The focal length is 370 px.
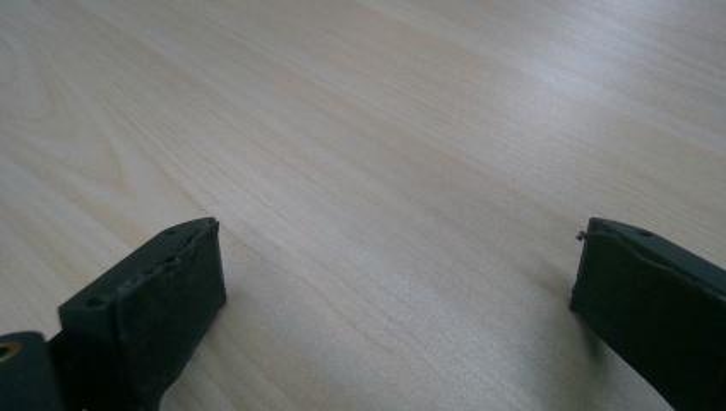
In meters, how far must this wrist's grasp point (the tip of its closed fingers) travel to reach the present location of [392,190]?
0.012

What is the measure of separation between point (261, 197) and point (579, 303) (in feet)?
0.303

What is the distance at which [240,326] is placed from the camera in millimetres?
94

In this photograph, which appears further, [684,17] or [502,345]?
[684,17]

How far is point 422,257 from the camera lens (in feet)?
0.342

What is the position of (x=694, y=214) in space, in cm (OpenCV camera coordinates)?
(10.0, 0.3, 11.1)

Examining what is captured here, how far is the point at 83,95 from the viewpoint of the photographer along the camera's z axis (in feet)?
0.461

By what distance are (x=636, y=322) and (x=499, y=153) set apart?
0.225 ft

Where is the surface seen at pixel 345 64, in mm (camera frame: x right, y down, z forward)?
(-7, -57, 149)

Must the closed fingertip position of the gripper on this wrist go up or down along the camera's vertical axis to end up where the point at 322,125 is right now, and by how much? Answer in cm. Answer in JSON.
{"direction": "up", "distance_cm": 3.4}

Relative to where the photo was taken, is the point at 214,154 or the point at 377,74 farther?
the point at 377,74

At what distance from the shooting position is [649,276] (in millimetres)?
64

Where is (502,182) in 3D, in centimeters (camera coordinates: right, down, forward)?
(4.4, -0.7, 11.8)

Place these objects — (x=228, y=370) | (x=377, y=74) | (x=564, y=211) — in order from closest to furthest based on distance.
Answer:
1. (x=228, y=370)
2. (x=564, y=211)
3. (x=377, y=74)

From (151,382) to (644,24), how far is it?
0.218m

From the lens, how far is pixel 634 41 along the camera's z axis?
0.514 ft

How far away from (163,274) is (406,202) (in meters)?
0.071

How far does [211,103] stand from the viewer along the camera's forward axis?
0.138 metres

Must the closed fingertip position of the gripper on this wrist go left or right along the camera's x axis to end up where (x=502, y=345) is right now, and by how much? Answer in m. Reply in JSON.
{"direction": "right", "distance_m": 0.026}

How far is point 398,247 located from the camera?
0.347 ft

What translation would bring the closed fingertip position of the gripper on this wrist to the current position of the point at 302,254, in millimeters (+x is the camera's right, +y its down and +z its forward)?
(-26, 7, -7)

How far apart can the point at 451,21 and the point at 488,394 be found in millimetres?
149

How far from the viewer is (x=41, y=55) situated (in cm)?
15.3

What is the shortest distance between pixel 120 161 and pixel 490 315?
0.408ft

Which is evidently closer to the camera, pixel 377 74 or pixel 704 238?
pixel 704 238

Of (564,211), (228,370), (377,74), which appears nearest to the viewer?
(228,370)

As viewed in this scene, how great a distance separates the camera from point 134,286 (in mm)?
56
